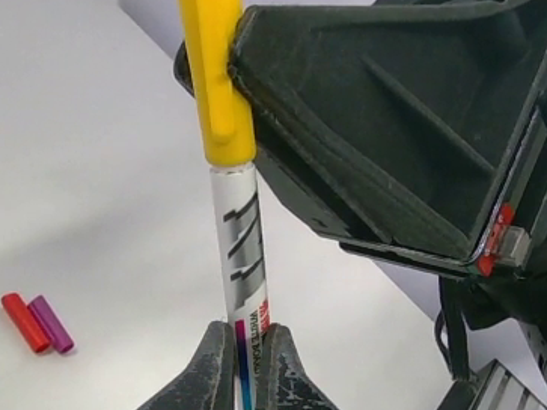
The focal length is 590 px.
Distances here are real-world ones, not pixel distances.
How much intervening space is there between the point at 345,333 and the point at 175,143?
0.271m

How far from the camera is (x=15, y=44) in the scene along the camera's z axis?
0.612 meters

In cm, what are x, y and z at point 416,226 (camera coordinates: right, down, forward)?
(3.6, 0.6, 14.8)

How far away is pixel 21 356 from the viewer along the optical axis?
35.0 centimetres

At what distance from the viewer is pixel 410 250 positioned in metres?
0.164

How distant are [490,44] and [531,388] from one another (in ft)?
2.066

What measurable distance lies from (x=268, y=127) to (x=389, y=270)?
2.025 feet

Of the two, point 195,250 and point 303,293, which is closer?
point 195,250

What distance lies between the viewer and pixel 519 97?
0.161 metres

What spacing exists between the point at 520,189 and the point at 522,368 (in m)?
0.598

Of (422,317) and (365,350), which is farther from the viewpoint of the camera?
(422,317)

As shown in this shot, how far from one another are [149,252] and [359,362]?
21.8cm

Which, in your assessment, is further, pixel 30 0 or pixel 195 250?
pixel 30 0

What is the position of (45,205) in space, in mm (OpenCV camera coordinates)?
(-177, 1, 462)

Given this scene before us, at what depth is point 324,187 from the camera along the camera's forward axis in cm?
15.2

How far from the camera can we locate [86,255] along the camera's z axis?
0.446 m

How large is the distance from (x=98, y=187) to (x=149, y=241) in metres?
0.067

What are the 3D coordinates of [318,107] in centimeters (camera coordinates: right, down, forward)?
(0.9, -2.0, 12.6)

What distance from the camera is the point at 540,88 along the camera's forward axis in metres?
0.162

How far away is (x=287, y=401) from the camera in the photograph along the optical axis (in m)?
0.097

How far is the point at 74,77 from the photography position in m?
0.629

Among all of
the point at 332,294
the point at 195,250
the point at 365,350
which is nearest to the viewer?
the point at 195,250

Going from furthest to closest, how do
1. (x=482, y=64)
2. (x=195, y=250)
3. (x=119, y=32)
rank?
(x=119, y=32), (x=195, y=250), (x=482, y=64)
